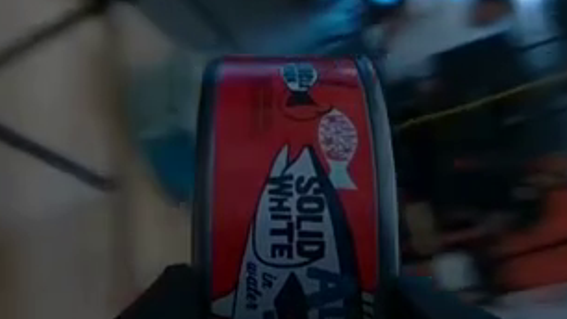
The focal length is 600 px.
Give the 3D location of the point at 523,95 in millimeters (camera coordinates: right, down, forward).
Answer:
(1321, -351, 3487)

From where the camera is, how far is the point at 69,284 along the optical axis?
0.421 m

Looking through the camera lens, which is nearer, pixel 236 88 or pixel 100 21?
pixel 236 88

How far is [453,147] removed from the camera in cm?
318.7

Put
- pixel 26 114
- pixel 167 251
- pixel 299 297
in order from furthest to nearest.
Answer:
1. pixel 167 251
2. pixel 26 114
3. pixel 299 297

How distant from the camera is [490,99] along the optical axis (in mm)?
3387

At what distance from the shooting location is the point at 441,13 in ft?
12.116

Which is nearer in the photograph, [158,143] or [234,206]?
[234,206]

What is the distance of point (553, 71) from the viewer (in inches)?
144.70

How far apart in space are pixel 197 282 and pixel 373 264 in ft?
0.095

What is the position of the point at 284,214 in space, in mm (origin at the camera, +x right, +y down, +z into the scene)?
(0, 9, 99)

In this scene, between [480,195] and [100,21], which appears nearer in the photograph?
[100,21]

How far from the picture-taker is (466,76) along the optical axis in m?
3.512

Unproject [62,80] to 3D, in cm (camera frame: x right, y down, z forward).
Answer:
(-19.0, -6.7, 50.2)

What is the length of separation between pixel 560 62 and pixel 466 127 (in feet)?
2.935

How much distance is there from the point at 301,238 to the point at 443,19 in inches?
150.02

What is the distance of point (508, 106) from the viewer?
3.359m

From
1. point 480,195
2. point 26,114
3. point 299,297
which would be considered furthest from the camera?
point 480,195

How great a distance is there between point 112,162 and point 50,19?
13.6 centimetres

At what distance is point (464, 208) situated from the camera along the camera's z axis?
10.165 feet

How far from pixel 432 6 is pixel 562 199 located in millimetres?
1331

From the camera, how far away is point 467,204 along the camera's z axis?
3.118 meters
